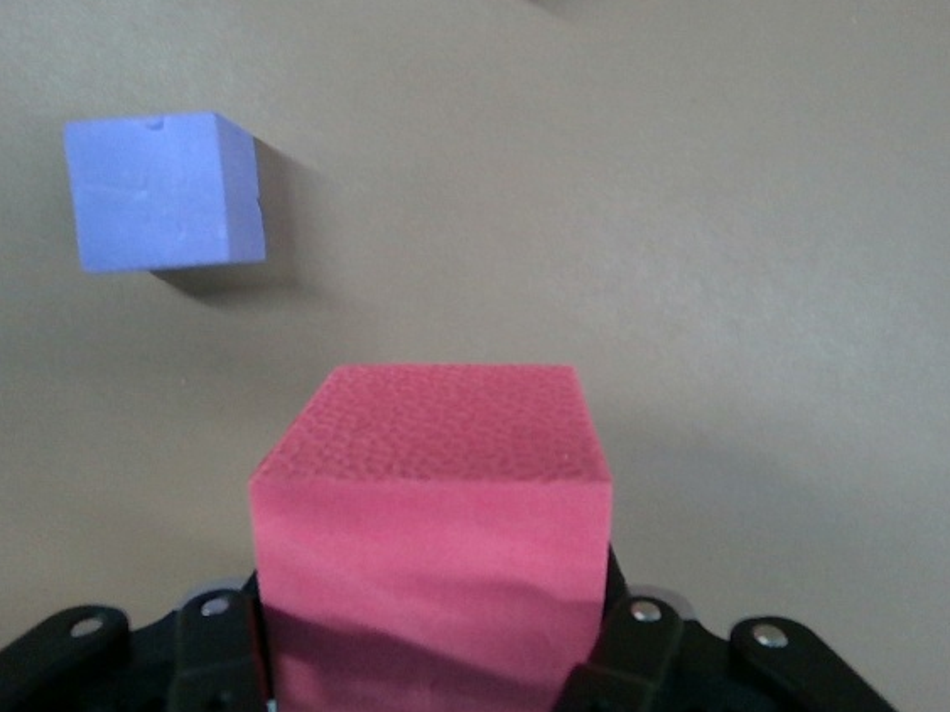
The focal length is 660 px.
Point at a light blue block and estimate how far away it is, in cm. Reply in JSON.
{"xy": [164, 184], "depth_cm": 25.8}
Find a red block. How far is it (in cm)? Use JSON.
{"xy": [434, 498], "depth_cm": 11.1}
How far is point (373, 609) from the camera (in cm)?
11.6
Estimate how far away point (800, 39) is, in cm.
33.0
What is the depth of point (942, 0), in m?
0.33
